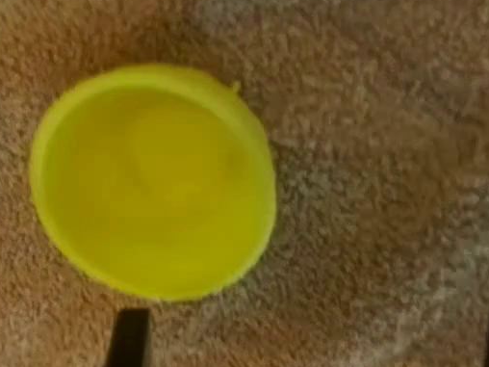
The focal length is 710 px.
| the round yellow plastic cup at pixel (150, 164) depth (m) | 0.194 |
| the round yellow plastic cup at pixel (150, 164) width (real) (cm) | 6.2 |
